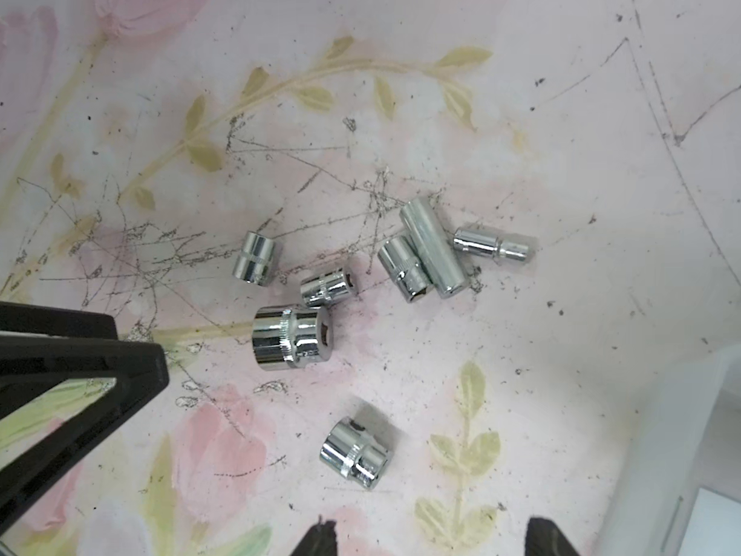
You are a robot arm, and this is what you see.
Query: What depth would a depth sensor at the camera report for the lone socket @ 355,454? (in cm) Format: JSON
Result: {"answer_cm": 19.5}
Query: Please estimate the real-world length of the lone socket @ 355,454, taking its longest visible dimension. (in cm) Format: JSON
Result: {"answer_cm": 3.1}
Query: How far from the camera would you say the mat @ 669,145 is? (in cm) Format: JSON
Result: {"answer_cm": 19.4}
